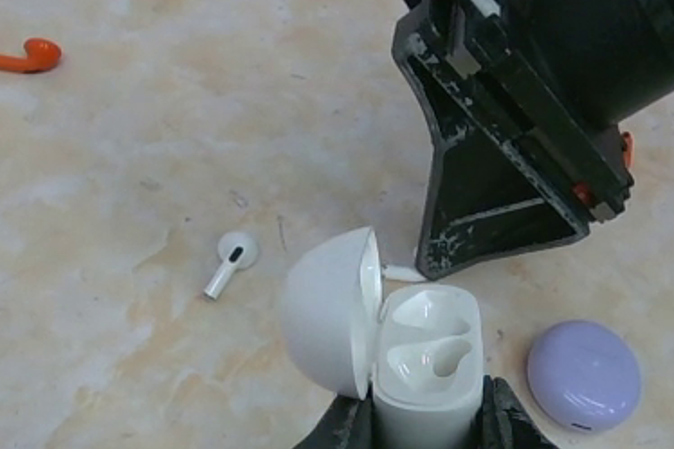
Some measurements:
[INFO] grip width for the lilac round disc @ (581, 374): 0.049 meters
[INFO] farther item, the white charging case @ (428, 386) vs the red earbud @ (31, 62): The red earbud
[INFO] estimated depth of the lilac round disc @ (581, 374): 0.289 meters
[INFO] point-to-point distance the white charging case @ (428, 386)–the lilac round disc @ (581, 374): 0.178 meters
